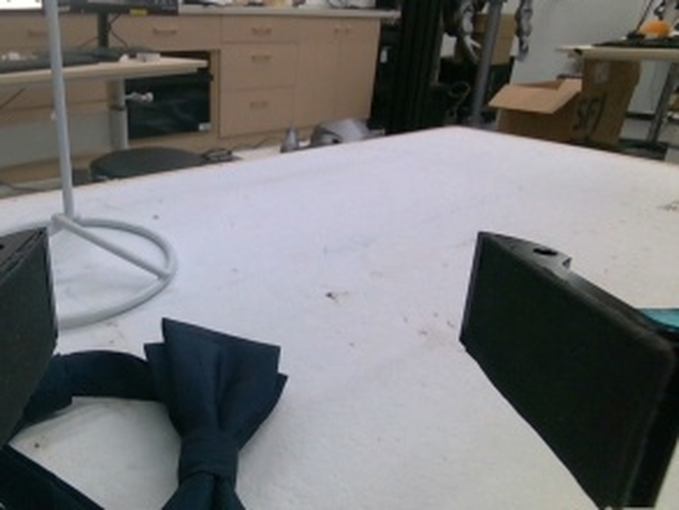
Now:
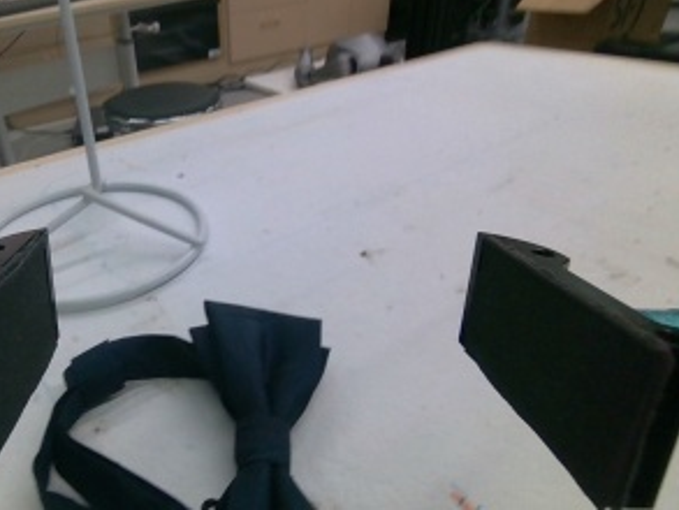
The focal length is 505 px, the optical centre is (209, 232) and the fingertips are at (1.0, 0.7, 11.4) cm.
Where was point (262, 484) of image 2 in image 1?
[203, 496]
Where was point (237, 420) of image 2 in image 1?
[184, 435]
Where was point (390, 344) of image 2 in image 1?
[350, 378]
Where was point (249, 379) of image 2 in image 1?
[200, 394]
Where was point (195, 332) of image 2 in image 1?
[150, 348]
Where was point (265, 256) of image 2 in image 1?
[231, 291]
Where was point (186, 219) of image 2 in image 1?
[156, 253]
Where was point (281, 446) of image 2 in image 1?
[228, 461]
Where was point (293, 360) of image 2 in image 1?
[248, 381]
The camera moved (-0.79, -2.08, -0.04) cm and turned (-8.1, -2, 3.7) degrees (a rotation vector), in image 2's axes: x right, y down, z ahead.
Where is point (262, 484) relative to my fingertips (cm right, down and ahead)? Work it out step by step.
In image 1: (203, 496)
Lens distortion: small
Corrected for the turn = (203, 496) rotated by (8.1, 2, -3.7) degrees = (234, 410)
Shift in y = 410 - 484 = -74 px
Pixels from centre = 410 - 232 = 178 px
Depth = (focal length * move down - pixels from centre * move ahead) / shift = (505 * (-2.08) - 178 * (-0.04)) / (-74) = (-1050.4 - (-7.12)) / (-74) = -1043.28 / (-74) = 14.1 cm
Right of the camera = (x - centre x) * depth / focal length = (262 - 209) * 14.1 / 505 = 1.5 cm
Down from the camera = (y - centre y) * depth / focal length = (484 - 232) * 14.1 / 505 = 7.0 cm
Offset = (right, down, depth) - fingertips = (1.5, 7.0, 14.1) - (1.0, 0.7, 11.4) = (0.5, 6.3, 2.7) cm
Between the fingers? no
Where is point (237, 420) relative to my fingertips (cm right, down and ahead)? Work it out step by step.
In image 1: (184, 435)
Lens distortion: small
Corrected for the turn = (184, 435) rotated by (8.1, 2, -3.7) degrees = (213, 357)
Shift in y = 357 - 420 = -63 px
Pixels from centre = 357 - 232 = 125 px
Depth = (focal length * move down - pixels from centre * move ahead) / shift = (505 * (-2.08) - 125 * (-0.04)) / (-63) = (-1050.4 - (-5)) / (-63) = -1045.4 / (-63) = 16.6 cm
Right of the camera = (x - centre x) * depth / focal length = (237 - 209) * 16.6 / 505 = 0.9 cm
Down from the camera = (y - centre y) * depth / focal length = (420 - 232) * 16.6 / 505 = 6.2 cm
Offset = (right, down, depth) - fingertips = (0.9, 6.2, 16.6) - (1.0, 0.7, 11.4) = (-0.1, 5.5, 5.2) cm
Between the fingers? no
